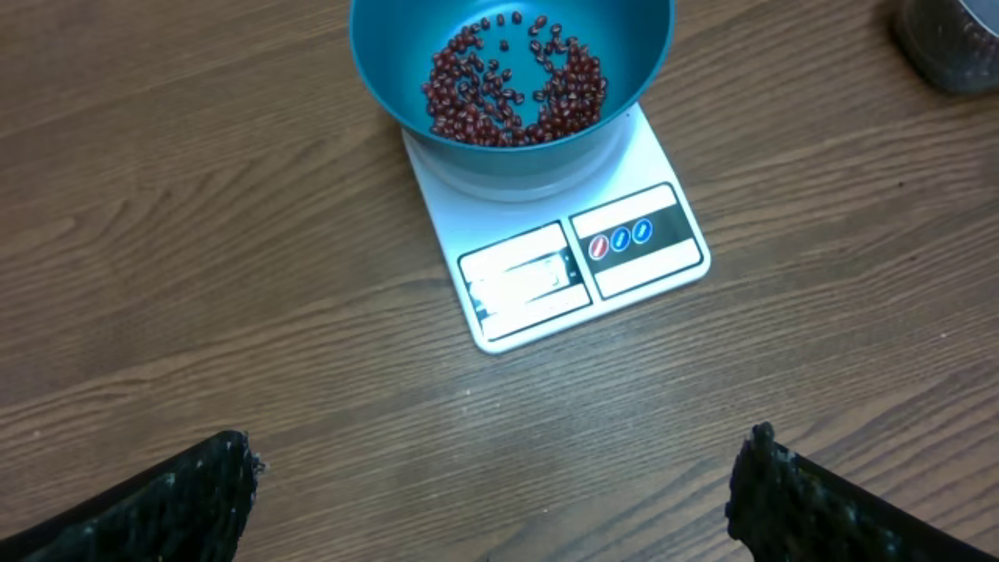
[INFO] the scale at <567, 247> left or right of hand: right
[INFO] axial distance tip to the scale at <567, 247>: 21.5cm
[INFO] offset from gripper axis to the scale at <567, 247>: right: 4.0cm, down: 4.4cm
